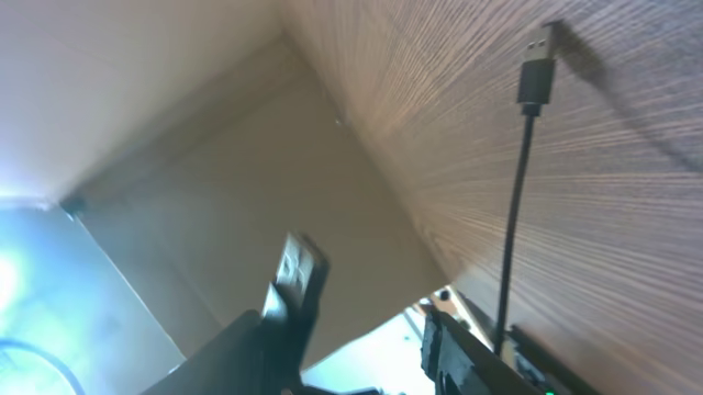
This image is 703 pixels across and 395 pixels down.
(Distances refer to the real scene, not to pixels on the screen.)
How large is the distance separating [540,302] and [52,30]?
72.5 cm

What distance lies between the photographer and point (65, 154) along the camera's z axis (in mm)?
798

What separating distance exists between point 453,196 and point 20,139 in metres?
0.800

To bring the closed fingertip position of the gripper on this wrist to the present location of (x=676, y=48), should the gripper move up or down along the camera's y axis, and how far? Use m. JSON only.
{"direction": "up", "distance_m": 0.078}

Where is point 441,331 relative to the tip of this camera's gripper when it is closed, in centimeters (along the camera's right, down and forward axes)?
(2.2, -0.3, -1.2)

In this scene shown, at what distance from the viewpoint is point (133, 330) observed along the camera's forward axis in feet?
3.164

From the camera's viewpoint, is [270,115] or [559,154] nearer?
[559,154]

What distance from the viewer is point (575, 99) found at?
150mm

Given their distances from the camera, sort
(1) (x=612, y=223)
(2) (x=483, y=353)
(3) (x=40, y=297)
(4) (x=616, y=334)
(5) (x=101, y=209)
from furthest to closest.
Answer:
(5) (x=101, y=209) → (3) (x=40, y=297) → (4) (x=616, y=334) → (1) (x=612, y=223) → (2) (x=483, y=353)

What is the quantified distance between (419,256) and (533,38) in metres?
0.835

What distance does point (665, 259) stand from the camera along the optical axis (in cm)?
16.0

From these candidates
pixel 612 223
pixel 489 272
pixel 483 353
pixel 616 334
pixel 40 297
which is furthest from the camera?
pixel 40 297

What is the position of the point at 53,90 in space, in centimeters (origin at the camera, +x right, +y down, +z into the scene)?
(-51.0, -18.5, 61.1)

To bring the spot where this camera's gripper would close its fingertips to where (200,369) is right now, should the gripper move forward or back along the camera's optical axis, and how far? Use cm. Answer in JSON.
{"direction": "back", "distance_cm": 3.3}

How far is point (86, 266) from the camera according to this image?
0.942 metres

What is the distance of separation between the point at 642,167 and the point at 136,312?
115.6 cm

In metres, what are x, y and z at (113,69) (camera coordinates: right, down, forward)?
(-0.430, -0.234, 0.648)

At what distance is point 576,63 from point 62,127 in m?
0.887

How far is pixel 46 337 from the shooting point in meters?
0.804

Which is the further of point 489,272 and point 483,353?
point 489,272

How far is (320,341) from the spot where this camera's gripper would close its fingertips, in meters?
0.945

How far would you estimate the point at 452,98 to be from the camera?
25.9 cm

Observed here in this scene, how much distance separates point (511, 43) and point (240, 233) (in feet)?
2.871

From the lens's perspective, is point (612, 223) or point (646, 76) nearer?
point (646, 76)

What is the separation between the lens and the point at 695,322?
0.168m

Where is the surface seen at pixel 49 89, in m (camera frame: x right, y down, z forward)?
(-0.510, -0.184, 0.603)

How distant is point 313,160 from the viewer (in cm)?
92.0
